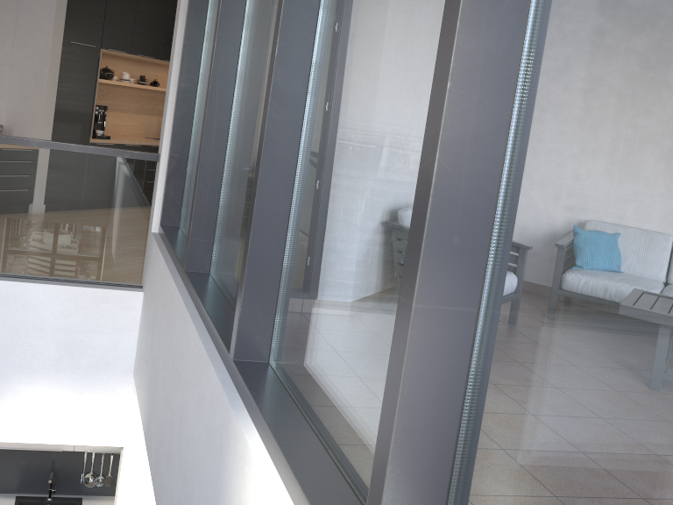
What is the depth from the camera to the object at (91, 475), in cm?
756.1
